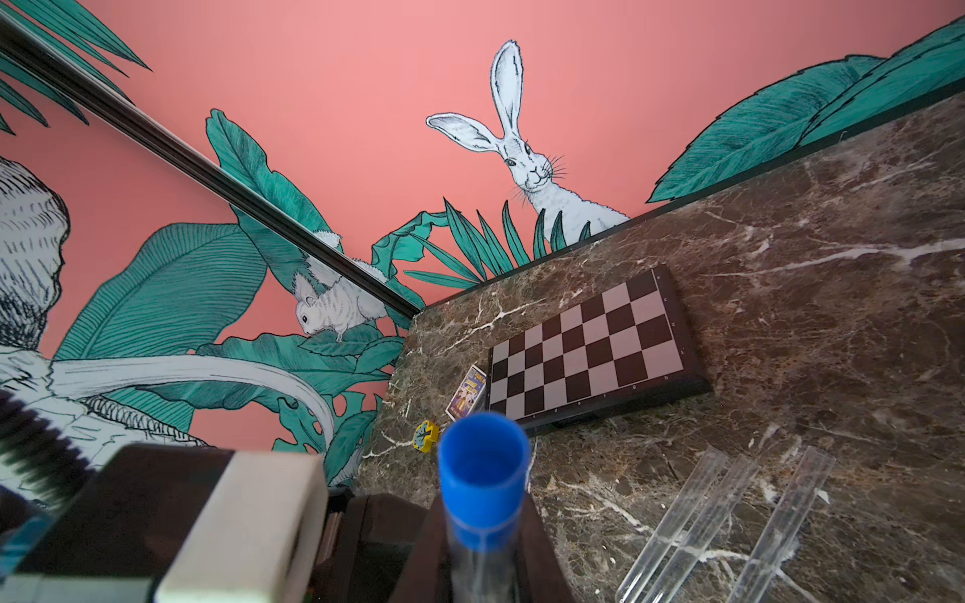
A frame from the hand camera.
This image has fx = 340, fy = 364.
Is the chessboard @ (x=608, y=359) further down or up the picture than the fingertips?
Up
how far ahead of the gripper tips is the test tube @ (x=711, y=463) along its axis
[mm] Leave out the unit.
144
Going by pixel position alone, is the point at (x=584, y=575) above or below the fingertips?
Below
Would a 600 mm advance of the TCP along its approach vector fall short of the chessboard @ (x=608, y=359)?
No
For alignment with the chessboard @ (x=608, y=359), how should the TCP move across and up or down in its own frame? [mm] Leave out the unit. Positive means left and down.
-147, 132
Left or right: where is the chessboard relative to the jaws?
right
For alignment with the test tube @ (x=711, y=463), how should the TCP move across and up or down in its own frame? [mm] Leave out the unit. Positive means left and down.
-200, 152
